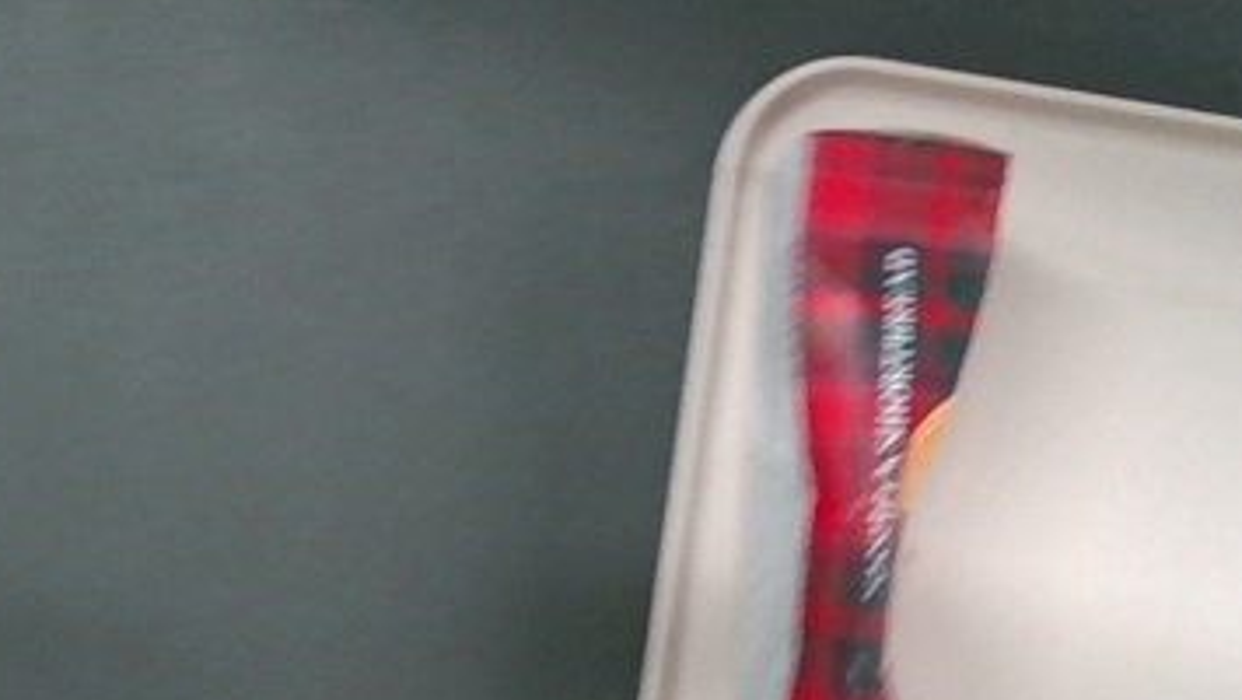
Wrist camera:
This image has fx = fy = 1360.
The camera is 0.368 m above the table.
